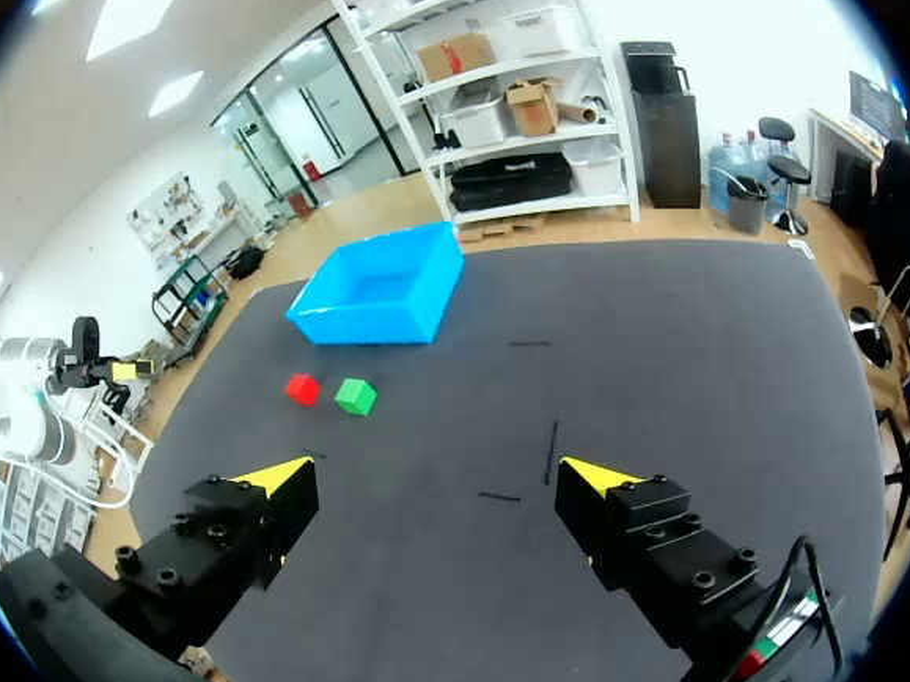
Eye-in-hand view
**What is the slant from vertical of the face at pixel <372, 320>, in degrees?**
2 deg.

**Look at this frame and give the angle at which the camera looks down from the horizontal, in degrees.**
43 deg.

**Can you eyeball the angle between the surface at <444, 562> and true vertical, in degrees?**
90 deg.

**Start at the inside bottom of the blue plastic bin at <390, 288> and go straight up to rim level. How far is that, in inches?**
2.9 inches.

